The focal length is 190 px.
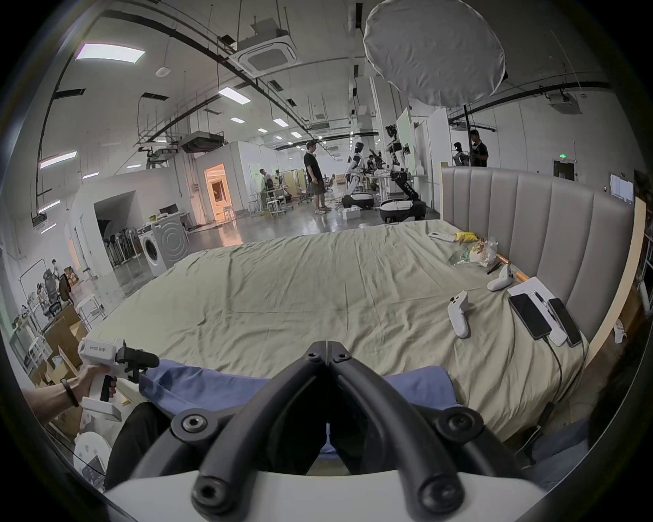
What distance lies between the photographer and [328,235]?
1156mm

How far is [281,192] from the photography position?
625.7 cm

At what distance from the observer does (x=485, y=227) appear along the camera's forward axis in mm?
662

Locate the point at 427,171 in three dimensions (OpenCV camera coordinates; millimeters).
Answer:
(1930, -1716, 3123)

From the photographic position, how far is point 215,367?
35.4 centimetres

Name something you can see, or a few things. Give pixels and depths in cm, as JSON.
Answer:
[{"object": "shirt", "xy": [211, 384], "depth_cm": 30.9}]

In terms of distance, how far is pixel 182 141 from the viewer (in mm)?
4682

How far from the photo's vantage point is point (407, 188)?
8.510 feet

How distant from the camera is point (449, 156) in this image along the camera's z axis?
2072mm

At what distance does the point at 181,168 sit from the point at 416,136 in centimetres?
801.9

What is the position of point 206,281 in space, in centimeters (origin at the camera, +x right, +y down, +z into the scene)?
(-56.5, 9.5, 79.0)

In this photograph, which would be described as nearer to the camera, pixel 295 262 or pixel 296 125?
pixel 295 262

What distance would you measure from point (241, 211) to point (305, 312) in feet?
24.238

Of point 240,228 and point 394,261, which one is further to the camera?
point 240,228

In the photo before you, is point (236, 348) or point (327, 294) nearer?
point (236, 348)

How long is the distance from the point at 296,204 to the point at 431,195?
15.193 feet

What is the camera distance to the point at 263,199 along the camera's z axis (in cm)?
643.2

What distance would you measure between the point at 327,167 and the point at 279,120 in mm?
2766
